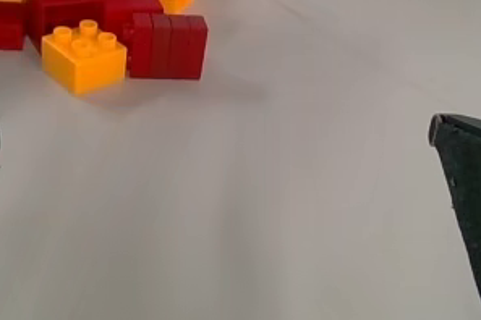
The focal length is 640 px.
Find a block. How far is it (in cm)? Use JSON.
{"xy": [85, 57], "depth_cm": 31.5}
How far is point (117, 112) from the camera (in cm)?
31.2
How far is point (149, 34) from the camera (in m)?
0.33
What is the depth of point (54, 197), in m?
0.25
